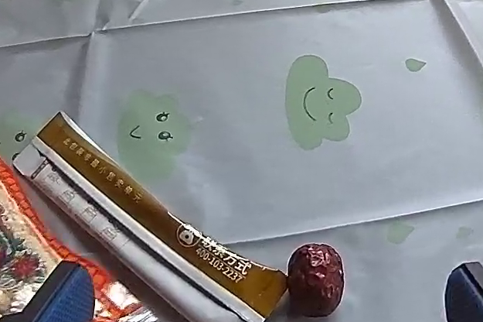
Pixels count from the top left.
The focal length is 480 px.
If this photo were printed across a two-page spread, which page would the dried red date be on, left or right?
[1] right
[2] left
1
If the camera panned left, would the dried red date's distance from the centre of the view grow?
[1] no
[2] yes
2
